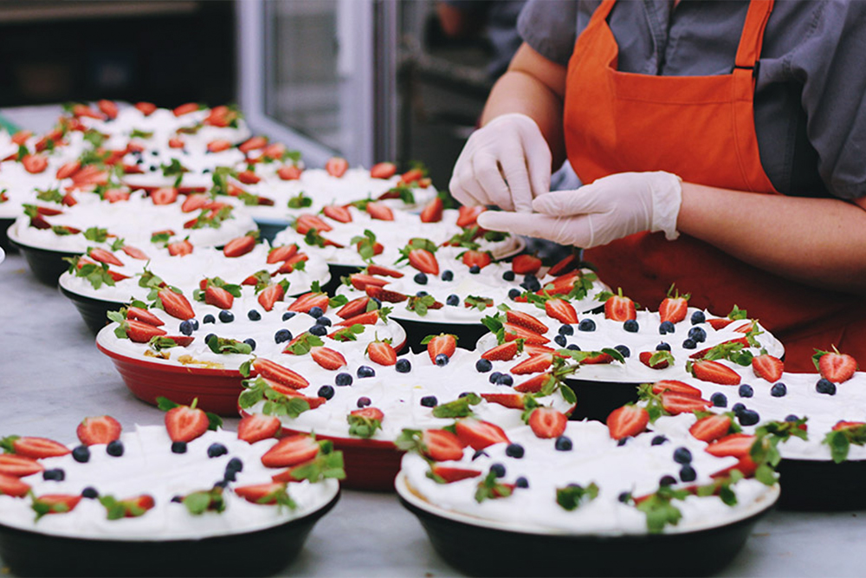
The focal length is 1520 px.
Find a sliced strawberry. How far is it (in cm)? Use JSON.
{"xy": [290, 451], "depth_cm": 105.1}
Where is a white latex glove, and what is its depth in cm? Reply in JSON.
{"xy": [597, 211], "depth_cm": 143.1}
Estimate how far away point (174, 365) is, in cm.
121.6
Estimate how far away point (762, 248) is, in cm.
138.3
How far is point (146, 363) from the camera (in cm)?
122.4
